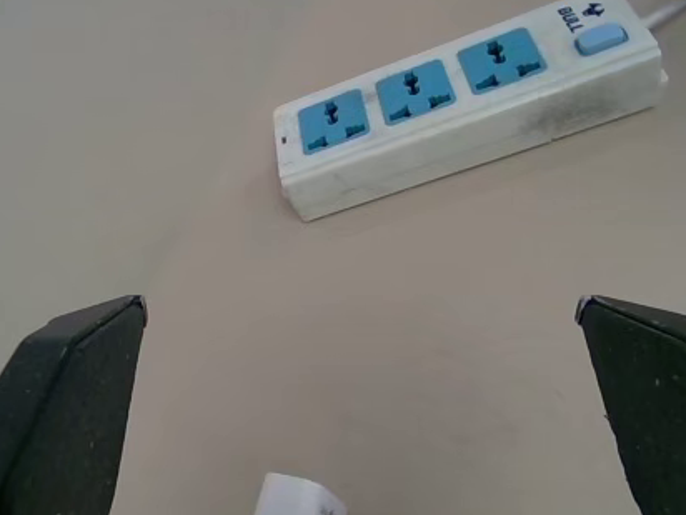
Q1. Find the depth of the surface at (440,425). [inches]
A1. 10.0 inches

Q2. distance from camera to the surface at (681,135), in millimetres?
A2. 293 millimetres

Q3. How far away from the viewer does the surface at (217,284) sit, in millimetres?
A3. 330 millimetres

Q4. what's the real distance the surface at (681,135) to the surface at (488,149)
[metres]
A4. 0.081 metres

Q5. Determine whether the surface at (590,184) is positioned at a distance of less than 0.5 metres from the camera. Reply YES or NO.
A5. YES

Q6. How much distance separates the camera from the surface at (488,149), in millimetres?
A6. 310 millimetres

